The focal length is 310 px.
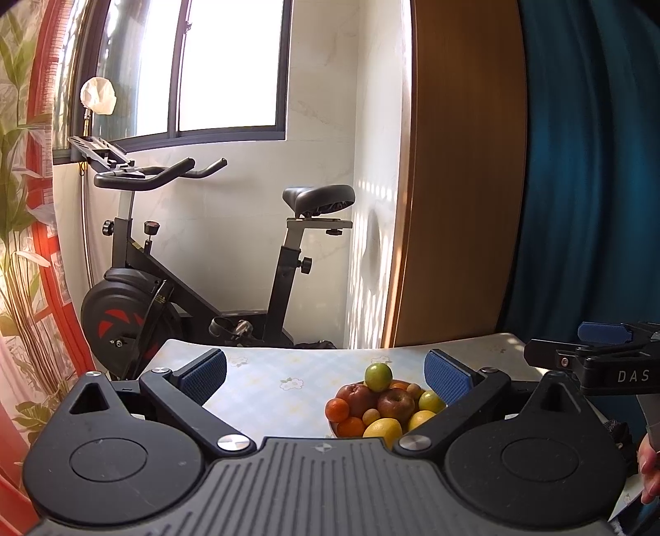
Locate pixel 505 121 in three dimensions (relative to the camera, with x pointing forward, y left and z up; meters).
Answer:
(0.547, -0.412, 0.359)

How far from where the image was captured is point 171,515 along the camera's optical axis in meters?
0.036

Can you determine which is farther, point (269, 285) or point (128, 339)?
point (269, 285)

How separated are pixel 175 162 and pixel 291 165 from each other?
0.464m

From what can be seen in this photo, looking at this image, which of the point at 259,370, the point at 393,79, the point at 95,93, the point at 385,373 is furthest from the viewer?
the point at 95,93

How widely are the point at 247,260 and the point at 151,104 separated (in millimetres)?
862

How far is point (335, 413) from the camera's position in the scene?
42.9 centimetres

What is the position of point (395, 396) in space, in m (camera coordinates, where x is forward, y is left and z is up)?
(0.448, -0.111, -0.183)

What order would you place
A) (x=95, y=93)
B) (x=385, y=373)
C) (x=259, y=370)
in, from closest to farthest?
(x=385, y=373) → (x=259, y=370) → (x=95, y=93)

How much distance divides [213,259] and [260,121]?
61.4 cm

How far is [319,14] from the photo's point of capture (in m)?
0.881

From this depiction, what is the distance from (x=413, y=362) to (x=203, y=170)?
923mm

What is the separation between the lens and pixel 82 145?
67.1 centimetres

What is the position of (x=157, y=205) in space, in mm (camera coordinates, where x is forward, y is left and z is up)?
(1099, 676, 299)

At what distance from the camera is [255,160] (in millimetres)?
1089

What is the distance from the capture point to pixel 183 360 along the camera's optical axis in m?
0.601

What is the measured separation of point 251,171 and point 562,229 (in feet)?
3.414

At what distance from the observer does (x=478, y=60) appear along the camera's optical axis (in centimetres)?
48.9

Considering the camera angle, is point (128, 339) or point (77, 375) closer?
point (77, 375)

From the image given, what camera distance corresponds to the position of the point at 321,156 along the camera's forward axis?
1112 millimetres

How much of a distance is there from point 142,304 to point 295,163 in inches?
29.72

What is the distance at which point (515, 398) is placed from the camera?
82mm

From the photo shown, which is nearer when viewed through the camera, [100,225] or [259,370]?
[259,370]
